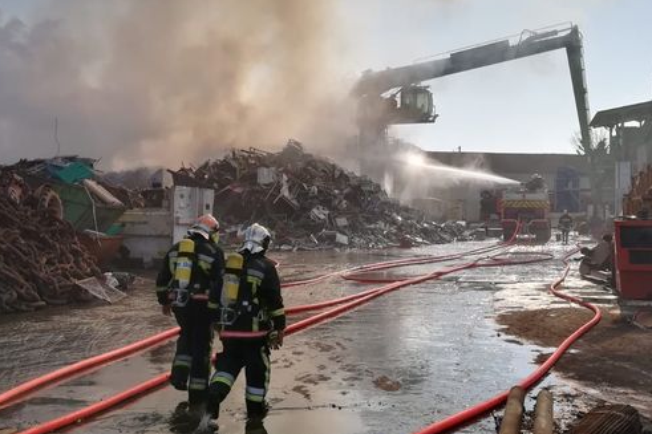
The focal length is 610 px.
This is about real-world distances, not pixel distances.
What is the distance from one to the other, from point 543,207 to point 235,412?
2392 cm

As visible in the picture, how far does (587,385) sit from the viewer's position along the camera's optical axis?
200 inches

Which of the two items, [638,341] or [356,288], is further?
[356,288]

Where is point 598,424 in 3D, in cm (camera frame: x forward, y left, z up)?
(316, -142, -108)

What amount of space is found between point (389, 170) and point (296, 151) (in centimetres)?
1413

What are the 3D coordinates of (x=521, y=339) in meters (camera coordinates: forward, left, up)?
(6.96, -2.25, -1.41)

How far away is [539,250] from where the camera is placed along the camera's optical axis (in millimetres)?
20787

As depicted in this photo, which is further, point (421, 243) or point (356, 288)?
point (421, 243)

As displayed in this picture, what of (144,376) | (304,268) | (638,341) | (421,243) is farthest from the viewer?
(421,243)

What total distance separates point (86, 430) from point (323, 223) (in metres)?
19.4

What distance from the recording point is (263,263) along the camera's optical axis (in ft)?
13.8

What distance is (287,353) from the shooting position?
6.46 meters

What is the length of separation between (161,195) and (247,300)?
1378 centimetres

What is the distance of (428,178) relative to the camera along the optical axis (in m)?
45.4

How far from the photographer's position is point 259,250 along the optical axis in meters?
4.25

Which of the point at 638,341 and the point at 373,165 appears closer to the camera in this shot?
the point at 638,341

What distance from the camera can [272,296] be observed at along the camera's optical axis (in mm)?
4221

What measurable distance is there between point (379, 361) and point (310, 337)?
55.9 inches

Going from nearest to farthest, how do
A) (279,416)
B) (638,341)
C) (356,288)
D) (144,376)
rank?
1. (279,416)
2. (144,376)
3. (638,341)
4. (356,288)

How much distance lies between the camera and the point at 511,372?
5.52 metres

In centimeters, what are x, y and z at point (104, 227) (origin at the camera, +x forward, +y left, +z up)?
(1295, 473, -23)

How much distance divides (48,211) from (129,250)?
2953mm

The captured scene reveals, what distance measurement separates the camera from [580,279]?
12.6m
